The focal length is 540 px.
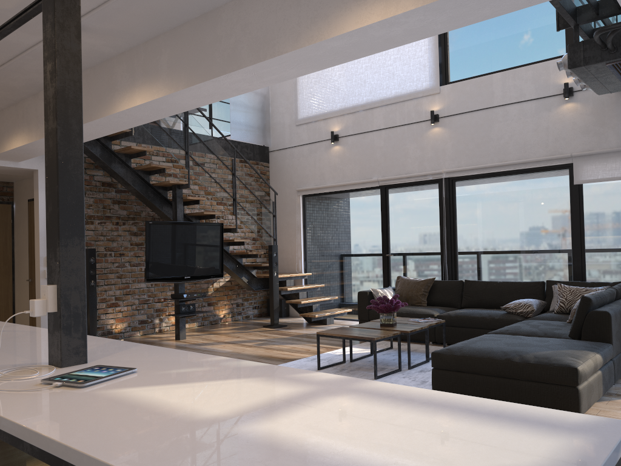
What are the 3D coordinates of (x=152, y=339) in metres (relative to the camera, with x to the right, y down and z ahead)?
(-2.07, 1.29, 7.04)

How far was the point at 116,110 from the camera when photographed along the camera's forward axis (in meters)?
4.20

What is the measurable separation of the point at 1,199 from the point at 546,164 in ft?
24.2

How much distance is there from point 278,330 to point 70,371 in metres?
5.71

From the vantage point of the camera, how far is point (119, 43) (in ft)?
13.0

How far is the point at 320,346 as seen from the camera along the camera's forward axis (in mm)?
6210

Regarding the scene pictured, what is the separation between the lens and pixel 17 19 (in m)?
2.28

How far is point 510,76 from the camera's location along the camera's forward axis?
6736 millimetres

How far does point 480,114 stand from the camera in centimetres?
699

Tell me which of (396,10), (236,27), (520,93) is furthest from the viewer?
(520,93)

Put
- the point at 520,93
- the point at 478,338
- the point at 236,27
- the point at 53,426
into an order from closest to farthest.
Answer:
the point at 53,426 < the point at 236,27 < the point at 478,338 < the point at 520,93

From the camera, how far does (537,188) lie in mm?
6608

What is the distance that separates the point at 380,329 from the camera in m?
5.04

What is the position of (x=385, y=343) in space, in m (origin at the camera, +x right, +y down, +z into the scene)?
(0.87, 1.18, 6.22)

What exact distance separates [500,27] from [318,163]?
10.8 feet

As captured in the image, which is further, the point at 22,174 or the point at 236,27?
the point at 22,174

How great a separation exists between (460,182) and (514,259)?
4.10 feet

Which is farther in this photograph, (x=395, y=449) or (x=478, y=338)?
(x=478, y=338)

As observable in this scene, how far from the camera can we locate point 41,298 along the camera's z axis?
1939 mm

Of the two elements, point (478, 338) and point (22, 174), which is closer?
point (478, 338)

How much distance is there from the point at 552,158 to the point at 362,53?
4.19 meters

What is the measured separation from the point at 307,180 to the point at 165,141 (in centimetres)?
283

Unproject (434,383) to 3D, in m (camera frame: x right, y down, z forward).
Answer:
(0.90, 1.03, 3.90)
